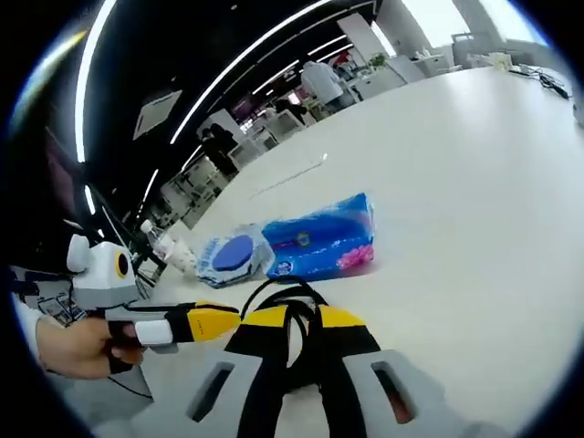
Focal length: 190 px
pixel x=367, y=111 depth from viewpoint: 0.550 m
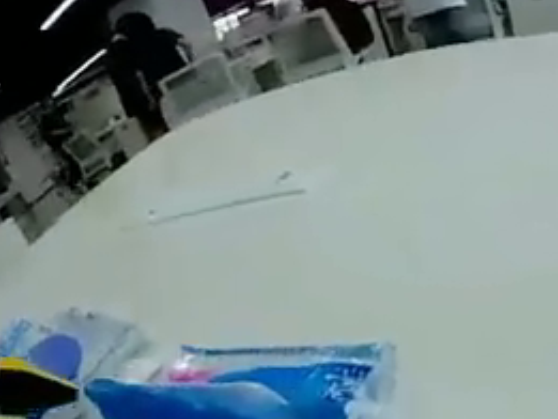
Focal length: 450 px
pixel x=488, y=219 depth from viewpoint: 0.241 m
